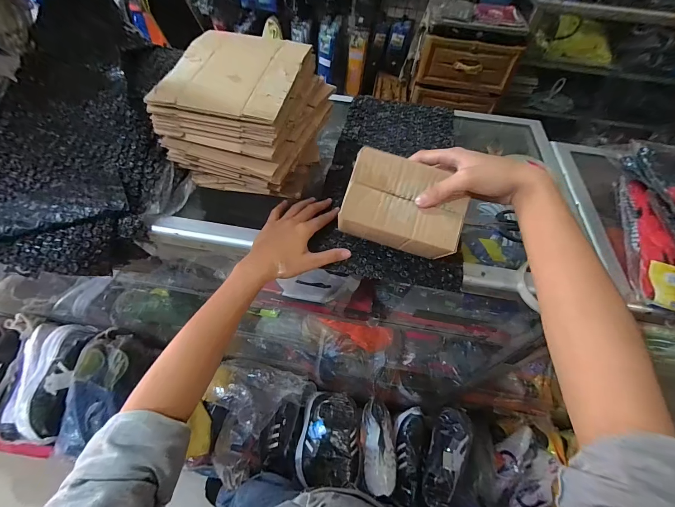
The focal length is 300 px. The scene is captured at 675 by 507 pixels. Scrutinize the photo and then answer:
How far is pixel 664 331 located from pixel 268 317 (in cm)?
76.9

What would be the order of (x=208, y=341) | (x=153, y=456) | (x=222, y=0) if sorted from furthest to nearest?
(x=222, y=0) → (x=208, y=341) → (x=153, y=456)

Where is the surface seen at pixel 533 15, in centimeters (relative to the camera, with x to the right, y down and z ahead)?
(84.9, -103.3, 130.7)

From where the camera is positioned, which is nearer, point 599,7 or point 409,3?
point 599,7

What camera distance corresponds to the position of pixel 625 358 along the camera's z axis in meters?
0.238

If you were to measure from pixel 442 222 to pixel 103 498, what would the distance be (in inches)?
14.85

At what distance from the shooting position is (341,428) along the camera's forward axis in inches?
37.68

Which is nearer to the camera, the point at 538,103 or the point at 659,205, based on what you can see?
the point at 659,205

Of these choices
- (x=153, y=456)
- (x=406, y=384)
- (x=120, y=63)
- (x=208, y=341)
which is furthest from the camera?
(x=406, y=384)

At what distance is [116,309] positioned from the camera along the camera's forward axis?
2.885 ft

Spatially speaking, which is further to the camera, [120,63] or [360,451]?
[360,451]

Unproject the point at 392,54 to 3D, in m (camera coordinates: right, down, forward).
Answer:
(0.310, -1.116, 1.688)

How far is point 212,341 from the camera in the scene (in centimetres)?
33.9

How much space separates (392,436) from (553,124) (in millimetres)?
1760

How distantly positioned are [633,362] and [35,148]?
0.734 m

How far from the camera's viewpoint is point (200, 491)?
1.053 meters

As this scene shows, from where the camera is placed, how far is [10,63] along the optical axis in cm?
43.5

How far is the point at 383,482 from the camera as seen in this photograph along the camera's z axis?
85.7cm

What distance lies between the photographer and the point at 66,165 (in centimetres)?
42.1

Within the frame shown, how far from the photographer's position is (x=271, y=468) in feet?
2.904

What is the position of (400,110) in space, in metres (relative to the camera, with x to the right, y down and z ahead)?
(0.132, -0.302, 0.635)

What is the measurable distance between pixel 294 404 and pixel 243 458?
0.196 metres

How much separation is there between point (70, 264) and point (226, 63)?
33.8cm
